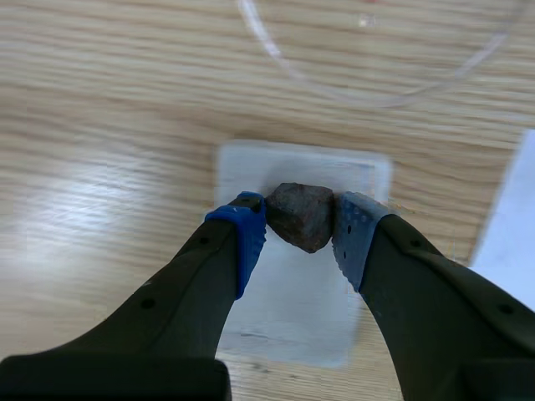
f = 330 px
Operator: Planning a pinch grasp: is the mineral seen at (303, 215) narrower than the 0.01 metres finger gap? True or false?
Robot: false
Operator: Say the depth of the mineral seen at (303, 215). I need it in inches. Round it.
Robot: 5 inches
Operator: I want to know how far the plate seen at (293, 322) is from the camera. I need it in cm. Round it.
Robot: 15 centimetres
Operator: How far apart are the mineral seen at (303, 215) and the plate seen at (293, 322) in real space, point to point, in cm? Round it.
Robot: 5 centimetres
